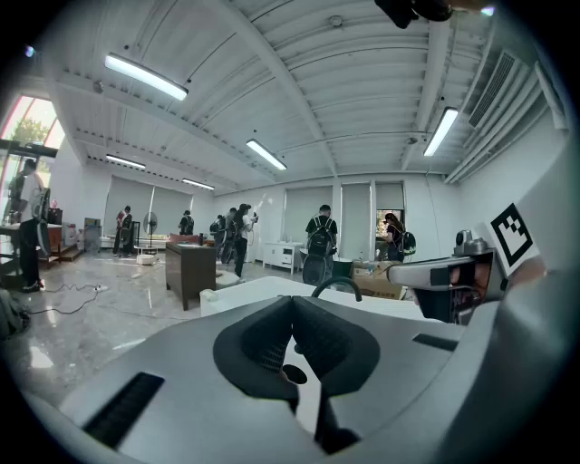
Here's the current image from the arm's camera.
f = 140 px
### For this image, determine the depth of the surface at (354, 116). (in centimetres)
208.7

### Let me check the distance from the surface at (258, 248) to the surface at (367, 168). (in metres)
4.978

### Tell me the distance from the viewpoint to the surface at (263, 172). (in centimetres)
456.1

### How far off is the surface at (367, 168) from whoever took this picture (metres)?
3.825

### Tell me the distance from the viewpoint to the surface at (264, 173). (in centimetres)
461.7

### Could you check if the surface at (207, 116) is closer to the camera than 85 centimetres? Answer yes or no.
No

